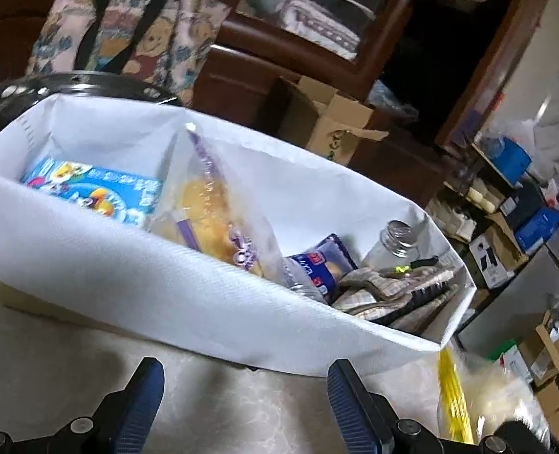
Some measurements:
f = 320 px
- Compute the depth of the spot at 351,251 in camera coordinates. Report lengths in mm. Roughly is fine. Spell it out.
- Three hundred ten millimetres.
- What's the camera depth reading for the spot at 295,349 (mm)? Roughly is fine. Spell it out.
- One hundred forty-eight millimetres.
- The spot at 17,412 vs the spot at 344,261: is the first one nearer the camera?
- Yes.
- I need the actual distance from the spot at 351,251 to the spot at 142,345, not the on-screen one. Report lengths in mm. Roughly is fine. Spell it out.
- Two hundred fifteen millimetres.
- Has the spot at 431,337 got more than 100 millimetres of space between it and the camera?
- Yes.
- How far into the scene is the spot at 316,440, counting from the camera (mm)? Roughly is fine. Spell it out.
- One hundred sixty-three millimetres.
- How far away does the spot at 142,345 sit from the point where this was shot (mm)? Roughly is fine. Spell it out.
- One hundred sixty-six millimetres.
